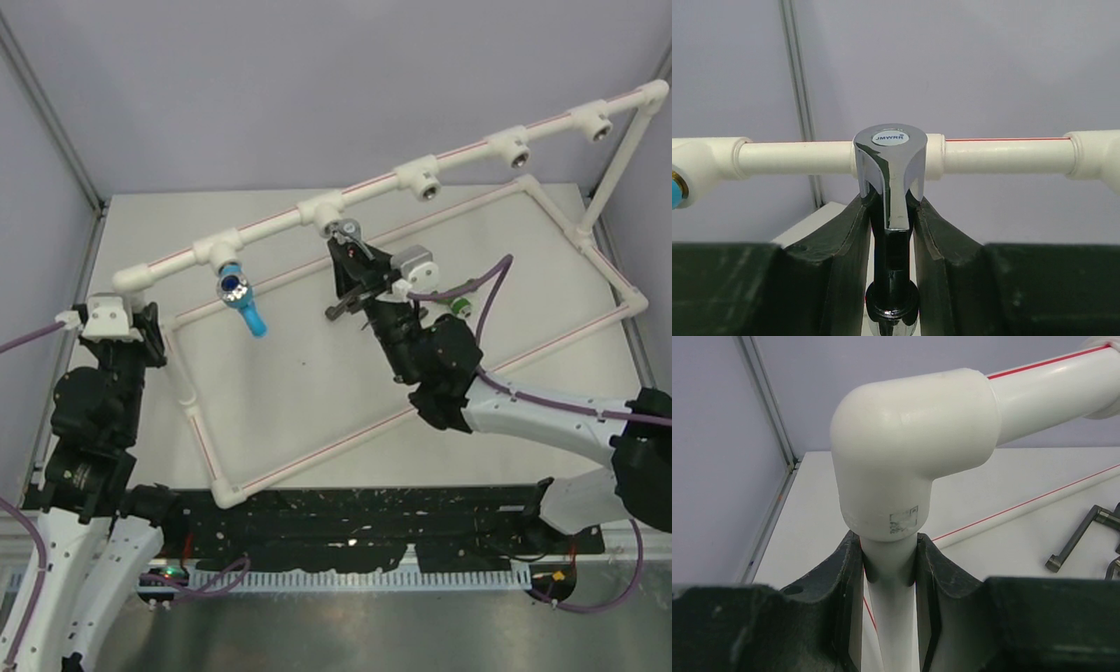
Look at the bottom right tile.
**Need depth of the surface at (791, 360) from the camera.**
0.570 m

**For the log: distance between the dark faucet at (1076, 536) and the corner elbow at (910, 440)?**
0.514 m

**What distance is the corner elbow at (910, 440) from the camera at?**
0.081 m

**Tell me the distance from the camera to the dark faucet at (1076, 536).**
0.481 m

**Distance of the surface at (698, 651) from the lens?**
0.029 m

